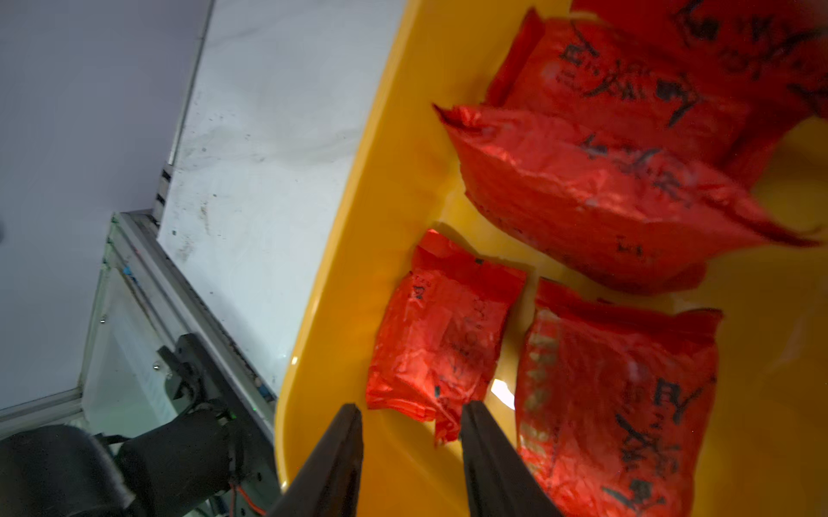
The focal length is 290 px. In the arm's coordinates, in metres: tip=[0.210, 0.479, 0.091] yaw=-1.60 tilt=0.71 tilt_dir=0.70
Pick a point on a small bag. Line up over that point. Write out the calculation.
Small bag: at (443, 341)
Where the gripper would land: (455, 377)
Gap right in the picture ≈ -0.005 m
Gap up in the picture ≈ 0.015 m
Picture right, in the arm's axes = (cos(yaw), sin(yaw)) = (cos(-1.60), sin(-1.60)) = (-0.029, -1.000)
Picture up, in the arm's axes = (-sin(yaw), cos(yaw)) = (1.000, -0.029)
Move = gap right × picture right + gap up × picture up = -0.005 × (-0.029, -1.000) + 0.015 × (1.000, -0.029) = (0.015, 0.005) m
Goal = tip + move = (0.210, 0.479) + (0.015, 0.005) = (0.225, 0.484) m
Length of the move = √(0.015² + 0.005²) = 0.016 m
Already lined up (within 0.02 m)? 0.016 < 0.02, so yes
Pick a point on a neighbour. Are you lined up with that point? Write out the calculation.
Neighbour: at (618, 402)
Where the gripper would land: (455, 377)
Gap right in the picture ≈ 0.060 m
Gap up in the picture ≈ 0.004 m
Picture right, in the arm's axes = (cos(yaw), sin(yaw)) = (cos(-1.60), sin(-1.60)) = (-0.029, -1.000)
Picture up, in the arm's axes = (-sin(yaw), cos(yaw)) = (1.000, -0.029)
Move = gap right × picture right + gap up × picture up = 0.060 × (-0.029, -1.000) + 0.004 × (1.000, -0.029) = (0.002, -0.060) m
Goal = tip + move = (0.210, 0.479) + (0.002, -0.060) = (0.212, 0.419) m
Length of the move = √(0.002² + (-0.060)²) = 0.060 m
Lined up (within 0.02 m)? 0.060 ≥ 0.02, so no
